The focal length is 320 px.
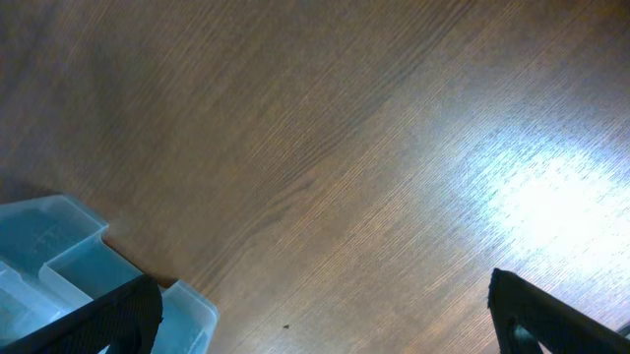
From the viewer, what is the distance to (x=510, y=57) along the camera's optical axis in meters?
0.313

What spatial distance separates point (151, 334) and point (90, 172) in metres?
0.342

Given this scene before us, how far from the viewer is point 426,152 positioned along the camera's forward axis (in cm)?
33.5

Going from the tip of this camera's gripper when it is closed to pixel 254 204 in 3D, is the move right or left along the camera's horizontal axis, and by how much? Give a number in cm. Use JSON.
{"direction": "left", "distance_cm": 6.4}

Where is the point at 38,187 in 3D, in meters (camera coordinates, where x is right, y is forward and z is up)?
(-0.315, 0.364, -0.013)

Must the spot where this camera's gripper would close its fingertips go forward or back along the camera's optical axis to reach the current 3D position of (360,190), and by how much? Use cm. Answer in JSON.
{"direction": "forward", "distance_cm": 25.2}

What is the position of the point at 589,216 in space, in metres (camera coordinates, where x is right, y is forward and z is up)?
(0.299, 0.341, -0.044)

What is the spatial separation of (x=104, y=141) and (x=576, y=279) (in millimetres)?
548

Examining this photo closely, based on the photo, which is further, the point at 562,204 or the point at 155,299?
the point at 562,204

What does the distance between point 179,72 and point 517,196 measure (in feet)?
1.250

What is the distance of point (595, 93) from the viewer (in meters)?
0.316

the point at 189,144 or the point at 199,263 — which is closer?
the point at 189,144

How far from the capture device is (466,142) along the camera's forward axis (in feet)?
1.087

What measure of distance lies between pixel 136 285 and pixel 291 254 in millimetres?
289

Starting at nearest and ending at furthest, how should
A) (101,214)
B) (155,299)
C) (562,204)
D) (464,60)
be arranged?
(155,299) < (464,60) < (562,204) < (101,214)

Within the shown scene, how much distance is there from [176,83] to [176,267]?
0.211 m

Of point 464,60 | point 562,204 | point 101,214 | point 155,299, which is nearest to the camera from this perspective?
point 155,299

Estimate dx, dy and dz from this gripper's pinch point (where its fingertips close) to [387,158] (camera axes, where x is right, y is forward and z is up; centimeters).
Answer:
(8.0, 24.4, 5.3)

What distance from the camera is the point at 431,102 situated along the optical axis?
325 mm

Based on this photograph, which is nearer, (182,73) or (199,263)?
(182,73)

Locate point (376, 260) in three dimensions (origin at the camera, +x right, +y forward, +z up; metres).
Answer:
(0.073, 0.362, -0.096)

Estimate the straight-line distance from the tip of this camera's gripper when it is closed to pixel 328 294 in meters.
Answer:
0.298

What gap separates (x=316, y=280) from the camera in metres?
0.370

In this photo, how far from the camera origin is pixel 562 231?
0.345 meters

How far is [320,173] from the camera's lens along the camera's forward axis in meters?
0.345

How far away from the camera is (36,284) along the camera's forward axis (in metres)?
0.271
